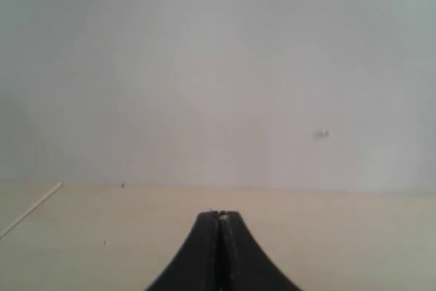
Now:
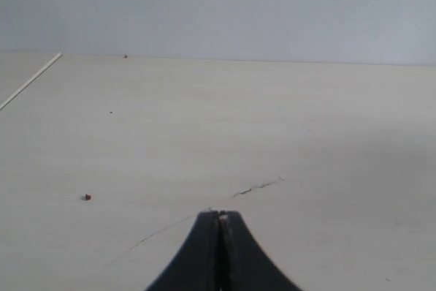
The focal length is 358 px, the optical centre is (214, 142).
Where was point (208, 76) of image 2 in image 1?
[200, 202]
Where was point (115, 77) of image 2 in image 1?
[112, 204]
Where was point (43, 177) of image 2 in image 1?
out of view
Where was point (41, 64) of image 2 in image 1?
[42, 192]
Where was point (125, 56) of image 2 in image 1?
[122, 185]
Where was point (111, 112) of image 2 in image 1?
[105, 241]
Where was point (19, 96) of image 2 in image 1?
[17, 226]
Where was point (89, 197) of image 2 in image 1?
out of view
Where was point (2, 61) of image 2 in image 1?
[5, 189]
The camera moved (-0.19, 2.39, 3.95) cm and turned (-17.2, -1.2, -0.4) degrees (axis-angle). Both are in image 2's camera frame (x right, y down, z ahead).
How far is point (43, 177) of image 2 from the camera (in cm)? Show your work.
In image 1: out of view, so can't triangulate
Depth: about 39.5 cm
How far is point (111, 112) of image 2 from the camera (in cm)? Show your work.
In image 1: (105, 241)
Lens distortion: small
Corrected for the turn = (105, 241) rotated by (17.2, 1.2, 0.4) degrees = (117, 130)
Parallax in y = 130 - 112 = 18 px
Pixels from centre = 130 - 142 = -12 px
Depth = (focal length * move down - pixels from centre * move ahead) / parallax = (358 * 2.39 - (-12) * 3.95) / 18 = (855.62 - (-47.4)) / 18 = 903.02 / 18 = 50.2 cm
